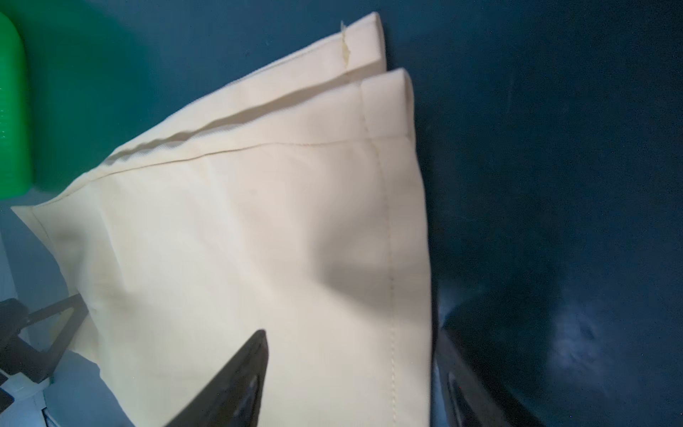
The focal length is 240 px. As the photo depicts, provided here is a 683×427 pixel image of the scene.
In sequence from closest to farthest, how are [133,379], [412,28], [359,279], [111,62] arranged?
[412,28] < [359,279] < [111,62] < [133,379]

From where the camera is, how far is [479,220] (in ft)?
0.279

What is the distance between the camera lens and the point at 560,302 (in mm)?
77

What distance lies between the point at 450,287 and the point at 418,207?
1.22 inches

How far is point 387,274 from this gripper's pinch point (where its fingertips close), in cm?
3.0

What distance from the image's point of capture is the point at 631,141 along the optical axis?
0.065m

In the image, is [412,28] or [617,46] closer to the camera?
[617,46]

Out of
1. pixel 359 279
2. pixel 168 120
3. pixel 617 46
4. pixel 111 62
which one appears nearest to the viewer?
pixel 617 46

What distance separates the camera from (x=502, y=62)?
76 mm

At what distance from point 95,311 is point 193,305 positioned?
0.159m

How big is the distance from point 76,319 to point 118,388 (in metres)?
0.075

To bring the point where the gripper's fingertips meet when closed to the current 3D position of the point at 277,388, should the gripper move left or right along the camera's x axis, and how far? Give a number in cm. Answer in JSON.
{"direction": "left", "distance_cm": 4.1}

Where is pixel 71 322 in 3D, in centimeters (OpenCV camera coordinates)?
(-26.9, 10.4, 23.2)

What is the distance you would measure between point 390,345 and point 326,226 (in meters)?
0.057

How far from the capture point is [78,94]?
217mm

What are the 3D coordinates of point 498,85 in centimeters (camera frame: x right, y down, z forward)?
(4.8, -3.6, 7.7)

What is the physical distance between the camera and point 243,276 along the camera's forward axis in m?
0.132

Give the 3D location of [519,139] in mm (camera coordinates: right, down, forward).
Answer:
(54, -20, 77)

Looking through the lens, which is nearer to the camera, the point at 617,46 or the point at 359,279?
the point at 617,46

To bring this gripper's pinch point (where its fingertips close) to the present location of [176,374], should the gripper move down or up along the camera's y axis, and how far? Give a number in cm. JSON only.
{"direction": "down", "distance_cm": 7.0}

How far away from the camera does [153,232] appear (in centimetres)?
16.9

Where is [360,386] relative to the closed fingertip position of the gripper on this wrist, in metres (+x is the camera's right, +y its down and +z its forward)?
(0.006, 0.031, 0.021)

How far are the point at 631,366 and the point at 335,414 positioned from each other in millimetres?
121

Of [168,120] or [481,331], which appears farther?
[168,120]

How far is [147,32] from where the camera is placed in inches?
6.14

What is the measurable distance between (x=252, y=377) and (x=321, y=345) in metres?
0.050

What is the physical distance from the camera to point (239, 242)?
0.128 metres
